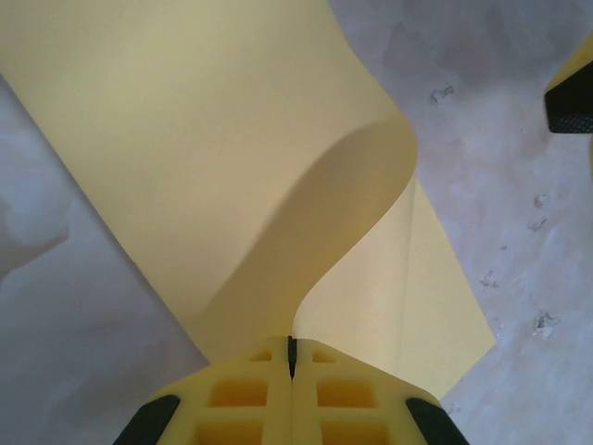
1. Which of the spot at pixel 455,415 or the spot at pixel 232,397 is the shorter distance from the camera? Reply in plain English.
It's the spot at pixel 232,397.
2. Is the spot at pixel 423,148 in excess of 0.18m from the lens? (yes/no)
No.
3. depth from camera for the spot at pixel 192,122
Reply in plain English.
0.109m.
